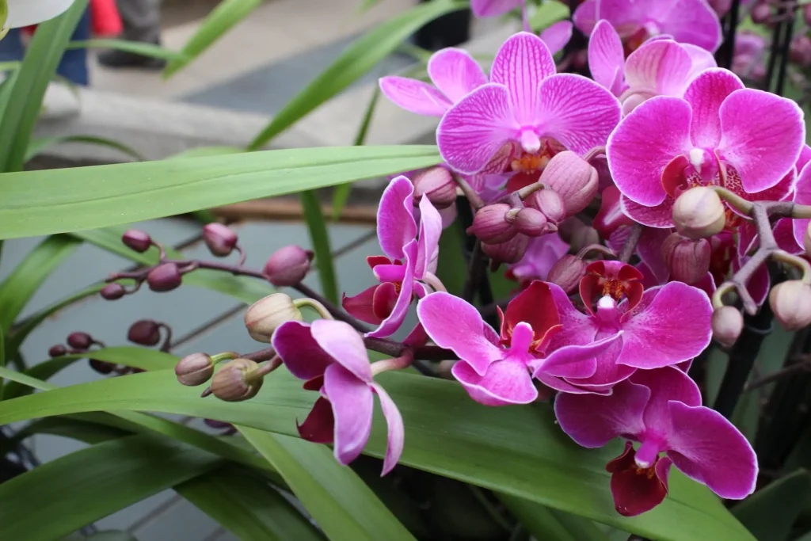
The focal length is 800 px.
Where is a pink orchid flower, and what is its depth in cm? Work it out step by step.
Location: (659, 432)
Endpoints: (554, 402), (755, 472)
Apparent size = sqrt((755 - 554)^2 + (472 - 402)^2) = 213 px
Real size ≈ 7.7 cm
Distance = focal length * real size / apparent size = 800 * 7.7 / 213 = 28.9 cm
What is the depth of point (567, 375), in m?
0.27
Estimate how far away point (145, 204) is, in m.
0.30
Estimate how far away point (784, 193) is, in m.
0.29
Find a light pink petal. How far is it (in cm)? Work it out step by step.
Location: (648, 147)
Endpoints: (627, 196), (672, 97)
Apparent size = sqrt((672 - 627)^2 + (196 - 97)^2) = 109 px
Real size ≈ 3.9 cm
Distance = focal length * real size / apparent size = 800 * 3.9 / 109 = 28.6 cm
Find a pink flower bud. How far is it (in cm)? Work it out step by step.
Location: (571, 180)
Endpoints: (555, 154), (586, 206)
Apparent size = sqrt((586 - 555)^2 + (206 - 154)^2) = 61 px
Real size ≈ 2.2 cm
Distance = focal length * real size / apparent size = 800 * 2.2 / 61 = 28.9 cm
